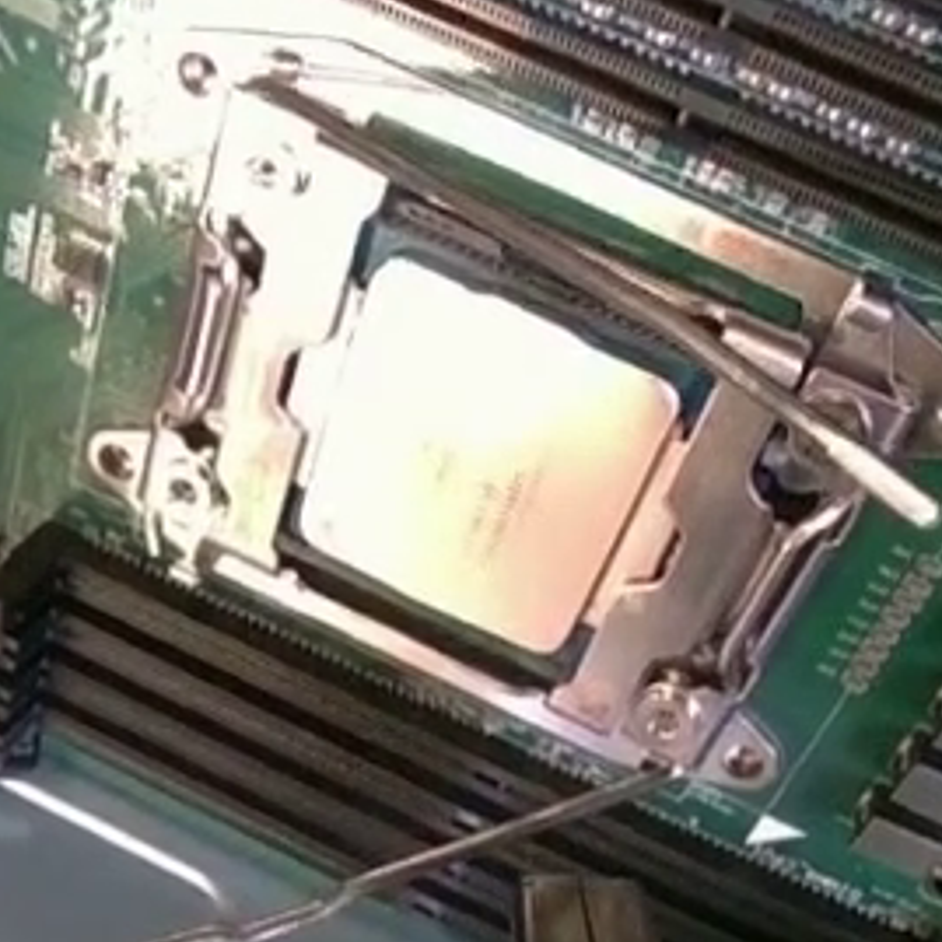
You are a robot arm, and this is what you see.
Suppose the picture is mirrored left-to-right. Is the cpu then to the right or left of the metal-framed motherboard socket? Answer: left
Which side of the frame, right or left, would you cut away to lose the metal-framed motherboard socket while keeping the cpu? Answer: left
